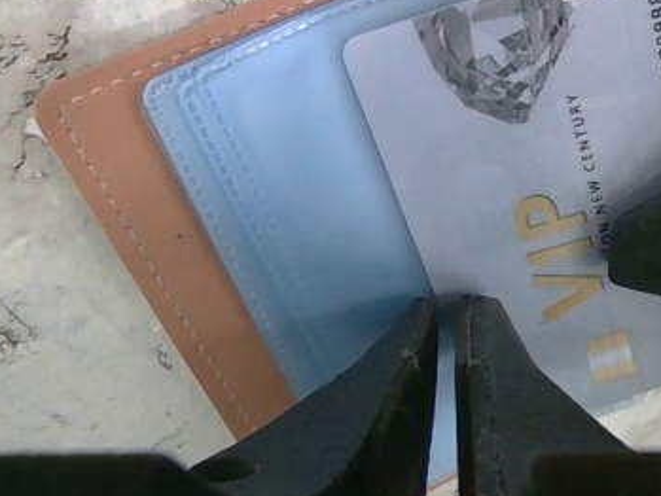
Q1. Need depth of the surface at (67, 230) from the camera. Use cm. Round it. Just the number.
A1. 14

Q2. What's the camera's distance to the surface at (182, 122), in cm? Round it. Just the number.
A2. 13

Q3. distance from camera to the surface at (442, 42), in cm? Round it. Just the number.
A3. 13

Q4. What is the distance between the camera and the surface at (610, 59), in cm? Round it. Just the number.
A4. 13

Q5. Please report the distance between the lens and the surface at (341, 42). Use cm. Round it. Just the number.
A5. 13

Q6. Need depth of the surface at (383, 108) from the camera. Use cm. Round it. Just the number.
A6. 13

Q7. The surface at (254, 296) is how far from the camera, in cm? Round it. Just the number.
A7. 14

